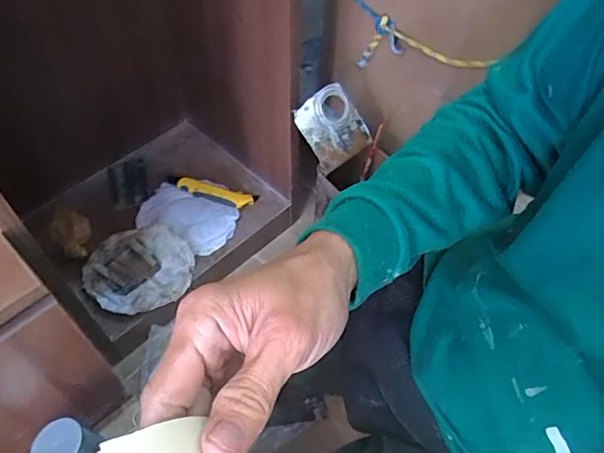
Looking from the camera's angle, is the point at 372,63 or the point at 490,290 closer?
the point at 490,290

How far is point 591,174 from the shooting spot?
28.4 centimetres

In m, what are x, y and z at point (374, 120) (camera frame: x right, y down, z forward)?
(0.133, -0.193, 0.917)

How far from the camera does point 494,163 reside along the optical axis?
367 millimetres

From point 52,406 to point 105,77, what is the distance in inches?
23.83

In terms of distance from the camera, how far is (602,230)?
28.3 centimetres

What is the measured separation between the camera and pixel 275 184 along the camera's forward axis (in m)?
1.03

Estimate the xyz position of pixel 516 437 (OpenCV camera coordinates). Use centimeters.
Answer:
(14.7, 14.5, 34.5)

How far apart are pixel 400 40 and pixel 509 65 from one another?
396 millimetres

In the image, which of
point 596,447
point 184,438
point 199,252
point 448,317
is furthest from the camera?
point 199,252

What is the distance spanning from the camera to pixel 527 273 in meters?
0.34

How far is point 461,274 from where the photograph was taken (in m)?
0.43

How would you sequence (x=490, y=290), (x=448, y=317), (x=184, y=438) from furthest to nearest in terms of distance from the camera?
(x=448, y=317)
(x=490, y=290)
(x=184, y=438)

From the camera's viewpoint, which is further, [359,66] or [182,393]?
[359,66]

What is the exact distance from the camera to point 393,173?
322mm

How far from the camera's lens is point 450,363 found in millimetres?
403

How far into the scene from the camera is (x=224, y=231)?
35.96 inches

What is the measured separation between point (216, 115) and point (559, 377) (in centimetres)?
92.7

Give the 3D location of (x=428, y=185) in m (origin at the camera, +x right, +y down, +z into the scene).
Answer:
(0.083, -0.027, 0.329)

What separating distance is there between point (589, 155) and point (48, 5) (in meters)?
0.80

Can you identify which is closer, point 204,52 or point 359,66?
point 359,66

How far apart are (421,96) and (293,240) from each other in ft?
1.28

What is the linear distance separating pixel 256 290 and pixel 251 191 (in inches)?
29.49
